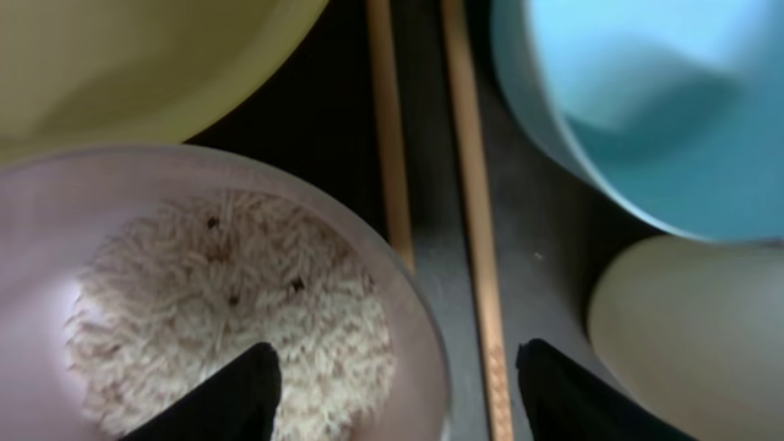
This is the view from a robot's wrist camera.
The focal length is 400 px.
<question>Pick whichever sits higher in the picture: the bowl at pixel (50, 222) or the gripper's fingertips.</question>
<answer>the bowl at pixel (50, 222)</answer>
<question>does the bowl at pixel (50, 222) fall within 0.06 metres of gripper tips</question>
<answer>no</answer>
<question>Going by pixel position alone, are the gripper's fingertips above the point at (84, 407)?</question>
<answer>yes</answer>
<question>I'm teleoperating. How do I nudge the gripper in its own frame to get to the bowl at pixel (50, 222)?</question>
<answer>left: 0.080 metres / up: 0.031 metres / forward: 0.012 metres</answer>
